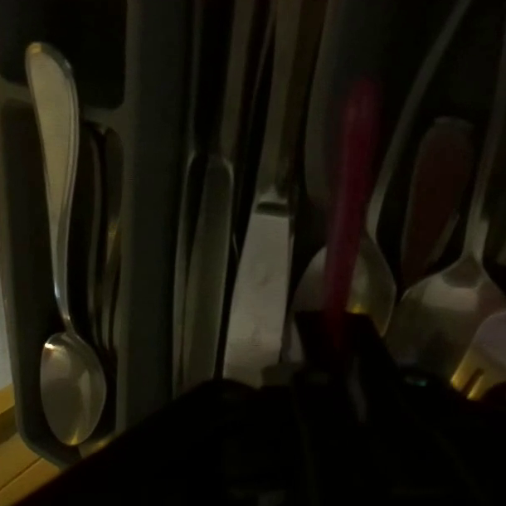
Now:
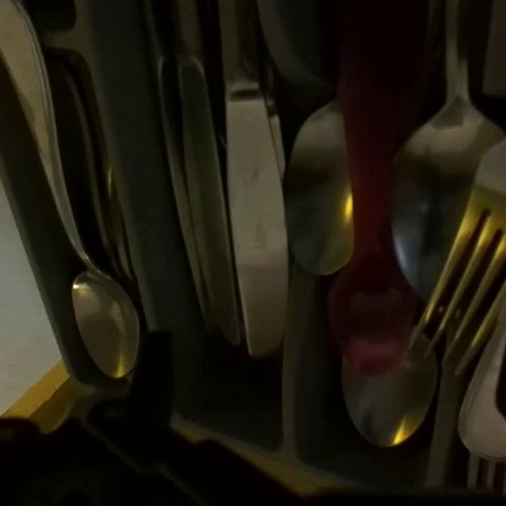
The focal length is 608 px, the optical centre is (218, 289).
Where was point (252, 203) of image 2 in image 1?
[251, 307]
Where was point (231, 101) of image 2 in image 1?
[256, 211]
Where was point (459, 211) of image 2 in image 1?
[454, 361]
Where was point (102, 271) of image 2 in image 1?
[81, 337]
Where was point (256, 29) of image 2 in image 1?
[295, 153]
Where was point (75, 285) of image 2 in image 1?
[48, 344]
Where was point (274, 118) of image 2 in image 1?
[291, 236]
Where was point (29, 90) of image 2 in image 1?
[55, 153]
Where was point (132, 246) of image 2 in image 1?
[121, 322]
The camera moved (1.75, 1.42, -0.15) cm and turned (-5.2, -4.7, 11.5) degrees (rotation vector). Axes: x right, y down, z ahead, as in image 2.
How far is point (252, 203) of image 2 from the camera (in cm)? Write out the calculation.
In image 1: (251, 307)
Lens distortion: small
Without the rotation = (251, 307) rotated by (5.2, 4.7, -11.5) degrees = (299, 240)
Parallax in x = 299 − 252 = 47 px
Pixels from centre = 299 − 218 = 81 px
Depth = (focal length × move right − pixels from centre × move ahead) ÷ parallax = (608 × 1.75 − 81 × (-0.15)) ÷ 47 = (1064 − (-12.15)) ÷ 47 = 1076.15 ÷ 47 = 22.9 cm
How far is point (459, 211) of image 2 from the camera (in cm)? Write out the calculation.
In image 1: (454, 361)
Lens distortion: small
Without the rotation = (454, 361) rotated by (5.2, 4.7, -11.5) degrees = (517, 252)
Parallax in x = 517 − 459 = 58 px
Pixels from centre = 517 − 218 = 299 px
Depth = (focal length × move right − pixels from centre × move ahead) ÷ parallax = (608 × 1.75 − 299 × (-0.15)) ÷ 58 = (1064 − (-44.85)) ÷ 58 = 1108.85 ÷ 58 = 19.1 cm
